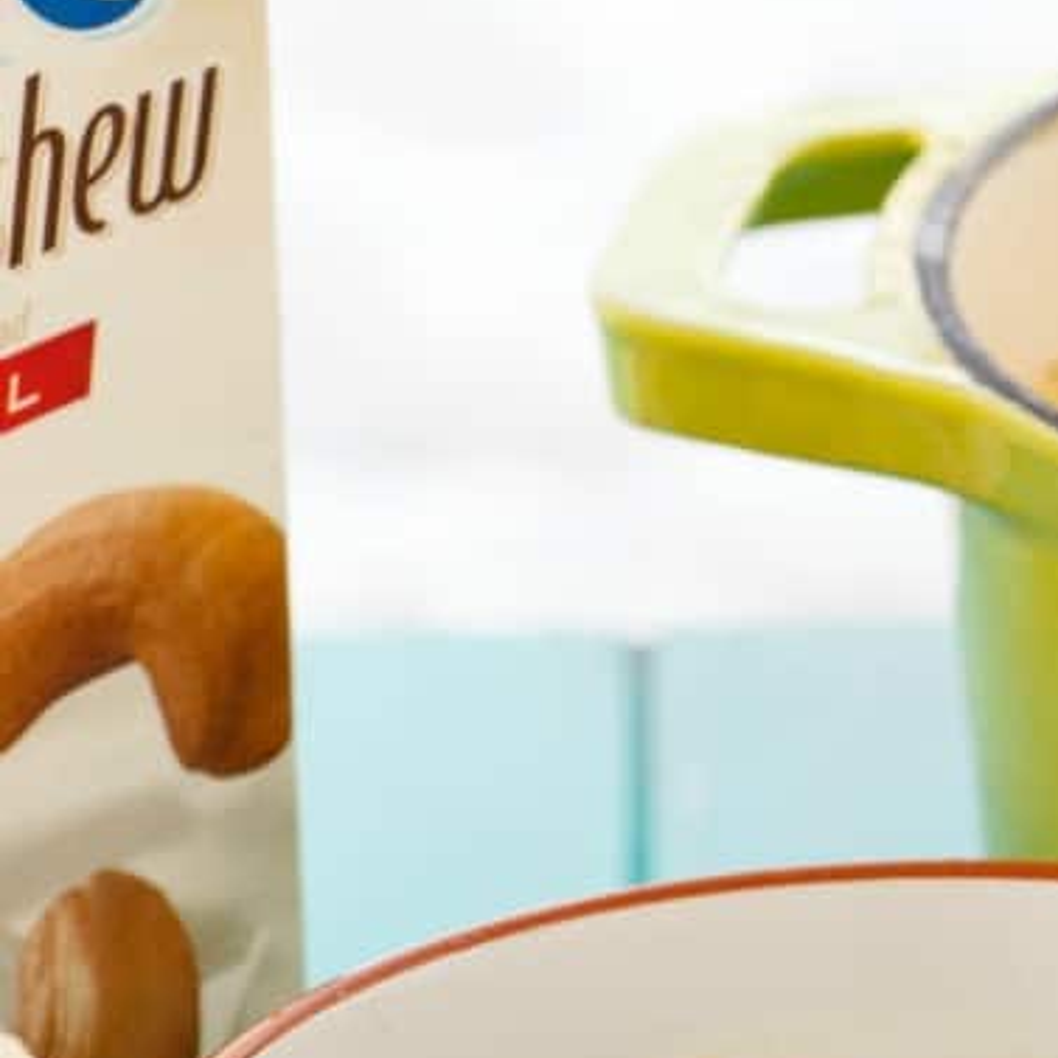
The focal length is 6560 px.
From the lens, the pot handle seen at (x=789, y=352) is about 74.7 cm away.
